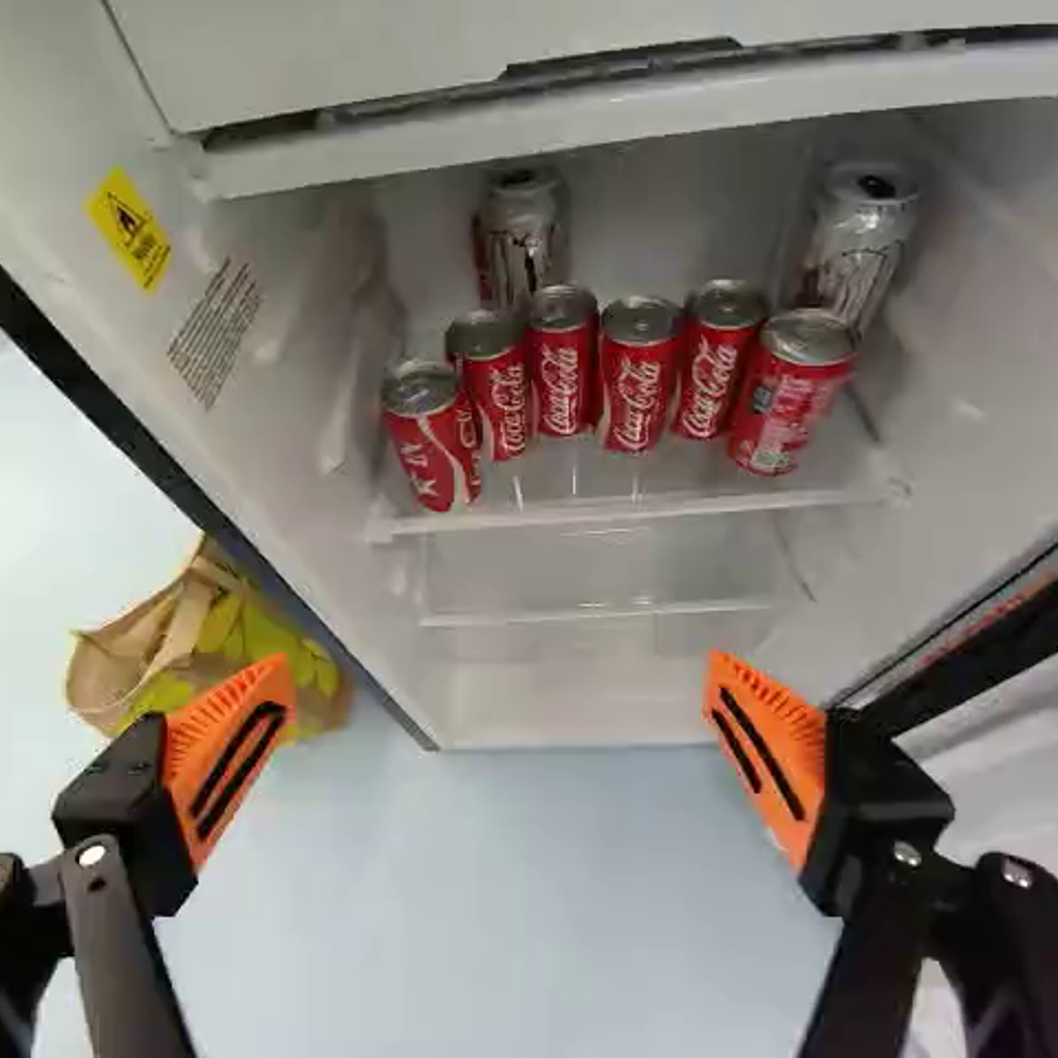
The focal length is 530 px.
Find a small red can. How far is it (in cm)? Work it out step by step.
Location: (728, 307)
Edges: (709, 438), (730, 281)
Size in the image = sqrt((730 - 709)^2 + (438 - 281)^2) = 158 px
Physical size ≈ 10.9 cm
Distance = focal length * physical size / size in the image = 530 * 10.9 / 158 = 36.6 cm
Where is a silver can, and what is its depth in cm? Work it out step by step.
Location: (865, 208)
Edges: (814, 225), (901, 257)
Size in the image = sqrt((901 - 814)^2 + (257 - 225)^2) = 93 px
Physical size ≈ 5.5 cm
Distance = focal length * physical size / size in the image = 530 * 5.5 / 93 = 31.3 cm
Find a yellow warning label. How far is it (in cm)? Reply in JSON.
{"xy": [122, 214], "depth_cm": 18.5}
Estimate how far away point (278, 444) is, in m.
0.289
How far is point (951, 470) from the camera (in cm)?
32.8
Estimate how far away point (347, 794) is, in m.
0.674
